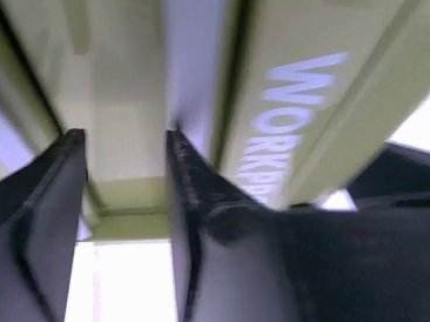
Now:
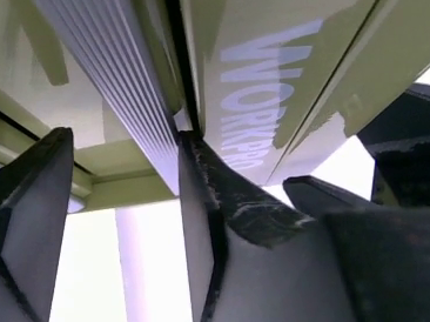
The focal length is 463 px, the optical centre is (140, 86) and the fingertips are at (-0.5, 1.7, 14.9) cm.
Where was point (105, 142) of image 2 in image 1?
[115, 179]
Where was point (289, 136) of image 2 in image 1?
[294, 170]
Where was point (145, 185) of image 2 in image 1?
[148, 222]
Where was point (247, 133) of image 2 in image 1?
[264, 160]
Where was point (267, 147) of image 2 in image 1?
[275, 181]
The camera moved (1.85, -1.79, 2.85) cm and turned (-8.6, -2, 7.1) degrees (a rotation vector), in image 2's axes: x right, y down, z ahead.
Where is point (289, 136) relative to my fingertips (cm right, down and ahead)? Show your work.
Match in image 1: (294, 170)
Lens distortion: small
Without the rotation = (294, 170) rotated by (8.6, 2, -7.1) degrees = (315, 80)
Disparity in y = 80 − 136 = -56 px
Pixels from centre = 80 − 86 = -6 px
Depth = (focal length × move down − pixels from centre × move ahead) ÷ disparity = (463 × (-1.79) − (-6) × 2.85) ÷ (-56) = (-828.77 − (-17.1)) ÷ (-56) = -811.67 ÷ (-56) = 14.5 cm
Right of the camera = (x − centre x) × depth ÷ focal length = (289 − 140) × 14.5 ÷ 463 = 4.7 cm
Down from the camera = (y − centre y) × depth ÷ focal length = (136 − 86) × 14.5 ÷ 463 = 1.6 cm
Offset = (right, down, depth) − fingertips = (4.7, 1.6, 14.5) − (-0.5, 1.7, 14.9) = (5.2, -0.1, -0.4) cm
Between the fingers? no
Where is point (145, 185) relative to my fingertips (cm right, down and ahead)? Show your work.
Match in image 1: (148, 222)
Lens distortion: small
Without the rotation = (148, 222) rotated by (8.6, 2, -7.1) degrees = (176, 147)
Disparity in y = 147 − 185 = -38 px
Pixels from centre = 147 − 86 = 61 px
Depth = (focal length × move down − pixels from centre × move ahead) ÷ disparity = (463 × (-1.79) − 61 × 2.85) ÷ (-38) = (-828.77 − 173.85) ÷ (-38) = -1002.62 ÷ (-38) = 26.4 cm
Right of the camera = (x − centre x) × depth ÷ focal length = (145 − 140) × 26.4 ÷ 463 = 0.3 cm
Down from the camera = (y − centre y) × depth ÷ focal length = (185 − 86) × 26.4 ÷ 463 = 5.6 cm
Offset = (right, down, depth) − fingertips = (0.3, 5.6, 26.4) − (-0.5, 1.7, 14.9) = (0.8, 3.9, 11.5) cm
Between the fingers? no
